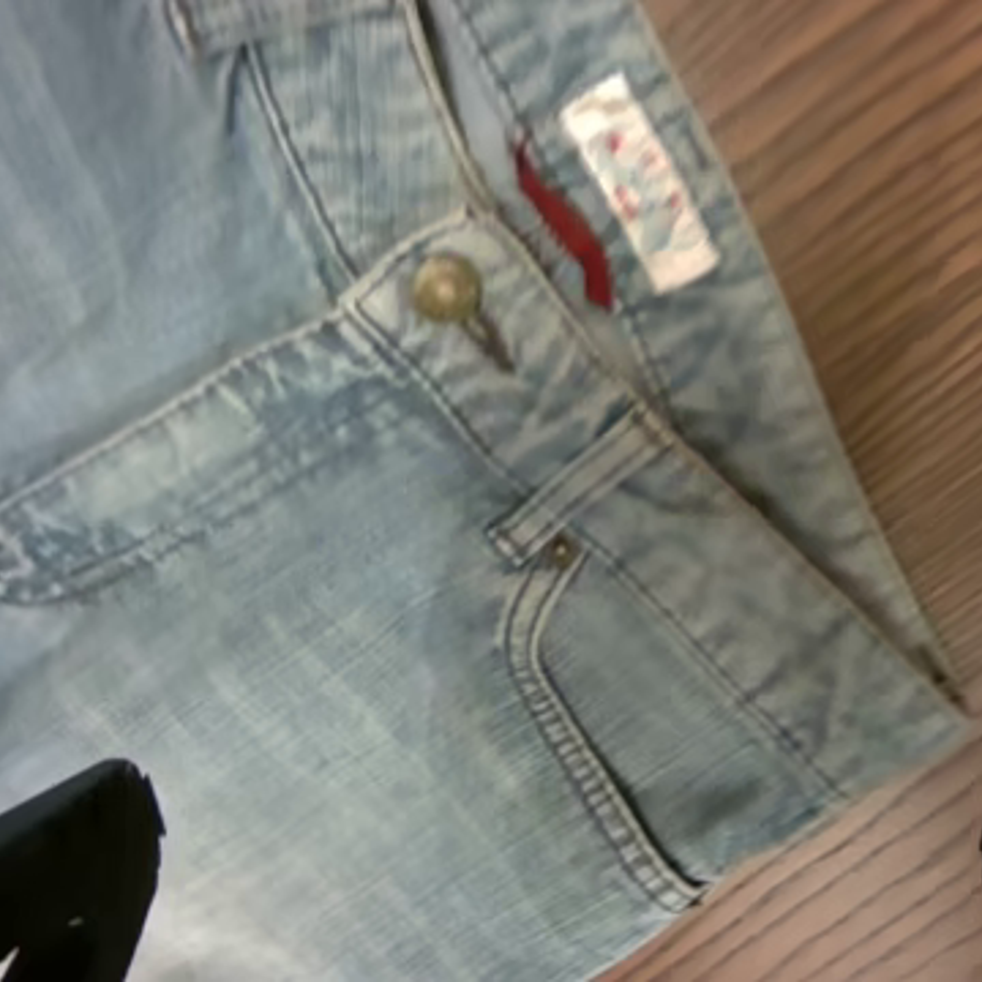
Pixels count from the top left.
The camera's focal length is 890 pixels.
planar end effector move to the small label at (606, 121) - right by 0.8 centimeters / up by 6.3 centimeters
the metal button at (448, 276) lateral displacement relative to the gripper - left by 3.3 centimeters
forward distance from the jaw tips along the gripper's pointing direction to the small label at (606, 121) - 16.7 centimeters
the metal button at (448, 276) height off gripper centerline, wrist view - up by 2.5 centimeters
